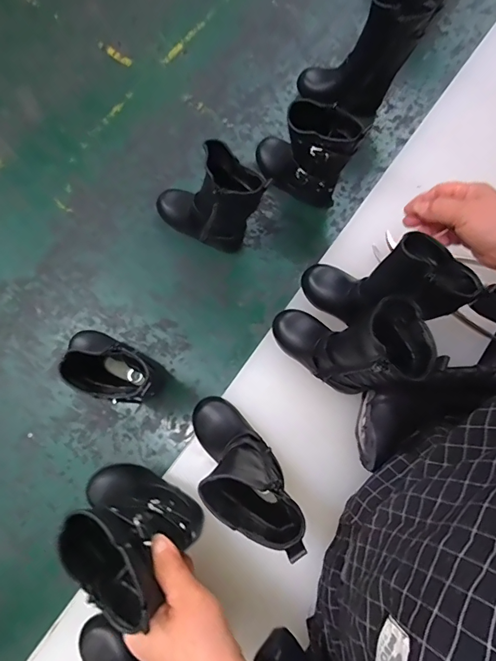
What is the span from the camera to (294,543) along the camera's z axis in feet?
1.09

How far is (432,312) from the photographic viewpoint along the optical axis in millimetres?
428

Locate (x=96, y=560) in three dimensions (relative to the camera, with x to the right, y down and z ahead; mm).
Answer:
(-114, 174, 312)

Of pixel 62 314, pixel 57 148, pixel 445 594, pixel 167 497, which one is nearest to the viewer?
pixel 445 594

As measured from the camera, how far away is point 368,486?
0.41 m

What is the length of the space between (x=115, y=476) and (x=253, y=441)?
0.504 feet

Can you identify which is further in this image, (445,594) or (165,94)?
(165,94)

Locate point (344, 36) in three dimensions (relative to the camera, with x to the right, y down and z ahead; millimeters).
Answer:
(172, -521, 735)

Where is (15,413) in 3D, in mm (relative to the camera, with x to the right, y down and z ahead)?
(-312, 111, 558)

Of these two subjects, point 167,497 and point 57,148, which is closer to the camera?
point 167,497

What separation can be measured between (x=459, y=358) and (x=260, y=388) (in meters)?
0.26

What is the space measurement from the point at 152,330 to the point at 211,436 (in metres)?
0.19

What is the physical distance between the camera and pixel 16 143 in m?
0.66

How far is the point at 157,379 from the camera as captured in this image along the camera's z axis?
0.57 m

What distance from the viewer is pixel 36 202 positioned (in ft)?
2.08

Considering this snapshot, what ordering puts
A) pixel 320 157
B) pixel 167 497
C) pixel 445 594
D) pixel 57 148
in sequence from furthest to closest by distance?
pixel 57 148 → pixel 320 157 → pixel 167 497 → pixel 445 594

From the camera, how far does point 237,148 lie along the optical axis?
672 mm

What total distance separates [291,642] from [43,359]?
0.45 m

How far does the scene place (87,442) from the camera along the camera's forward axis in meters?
0.56

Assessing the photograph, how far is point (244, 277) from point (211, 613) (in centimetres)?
42.7

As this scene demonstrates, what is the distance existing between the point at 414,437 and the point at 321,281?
0.701ft

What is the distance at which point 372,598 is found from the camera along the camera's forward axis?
27.1 centimetres

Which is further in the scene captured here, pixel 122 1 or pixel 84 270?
pixel 122 1
